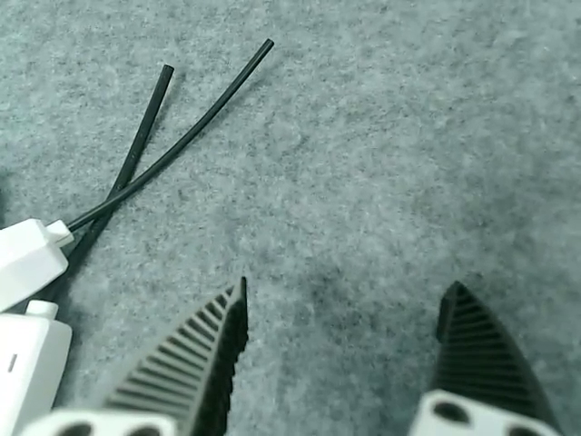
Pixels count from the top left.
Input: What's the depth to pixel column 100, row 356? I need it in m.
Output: 0.153 m
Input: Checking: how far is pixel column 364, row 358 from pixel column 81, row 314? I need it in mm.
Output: 109 mm
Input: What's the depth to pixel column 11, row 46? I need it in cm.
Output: 20.9 cm
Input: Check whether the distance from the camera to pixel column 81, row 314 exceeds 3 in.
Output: yep
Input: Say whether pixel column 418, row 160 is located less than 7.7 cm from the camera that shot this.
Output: nope
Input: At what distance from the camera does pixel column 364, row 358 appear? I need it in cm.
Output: 14.1 cm
